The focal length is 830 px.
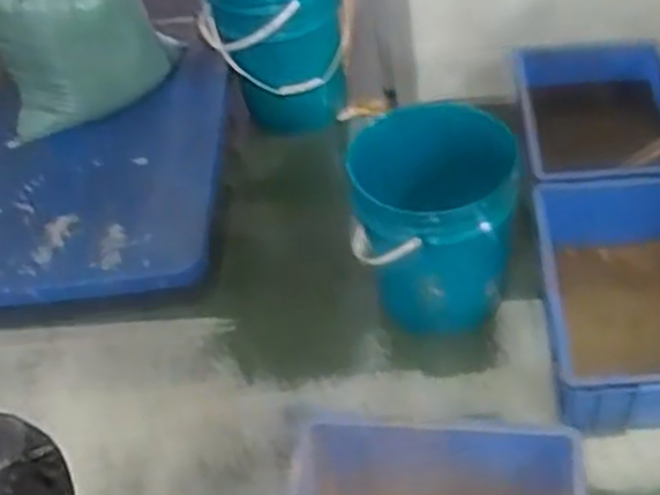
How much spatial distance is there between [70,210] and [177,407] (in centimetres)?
45.2

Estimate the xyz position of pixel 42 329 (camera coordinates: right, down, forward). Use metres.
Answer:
(-0.575, 0.164, 1.772)

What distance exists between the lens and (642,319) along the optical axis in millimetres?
1690

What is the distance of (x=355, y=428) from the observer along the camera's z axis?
4.031 ft

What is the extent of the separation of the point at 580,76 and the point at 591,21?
5.81 inches

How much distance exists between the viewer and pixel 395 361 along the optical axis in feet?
5.21

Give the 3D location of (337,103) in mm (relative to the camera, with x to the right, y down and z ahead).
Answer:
(22, -377, 2157)

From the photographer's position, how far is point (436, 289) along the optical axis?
148.9 cm

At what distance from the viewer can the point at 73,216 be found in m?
1.69

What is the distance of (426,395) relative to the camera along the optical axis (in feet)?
4.95

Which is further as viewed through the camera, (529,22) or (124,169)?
(529,22)

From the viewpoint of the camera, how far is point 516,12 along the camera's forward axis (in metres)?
1.96

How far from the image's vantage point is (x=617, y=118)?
197.2cm

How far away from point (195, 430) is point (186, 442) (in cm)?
2.5

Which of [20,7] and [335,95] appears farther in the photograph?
[335,95]

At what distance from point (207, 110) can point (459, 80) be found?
0.65 metres

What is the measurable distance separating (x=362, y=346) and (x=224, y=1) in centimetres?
79.4

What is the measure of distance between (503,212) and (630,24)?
2.587 ft

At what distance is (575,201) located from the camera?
165.0 cm

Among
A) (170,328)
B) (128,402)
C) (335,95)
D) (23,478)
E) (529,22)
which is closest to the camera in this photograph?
(23,478)

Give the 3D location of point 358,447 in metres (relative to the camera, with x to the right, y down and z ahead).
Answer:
(0.045, 0.298, 1.253)

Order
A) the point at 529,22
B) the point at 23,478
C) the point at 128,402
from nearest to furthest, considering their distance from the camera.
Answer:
the point at 23,478 < the point at 128,402 < the point at 529,22

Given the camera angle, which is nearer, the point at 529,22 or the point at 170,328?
the point at 170,328
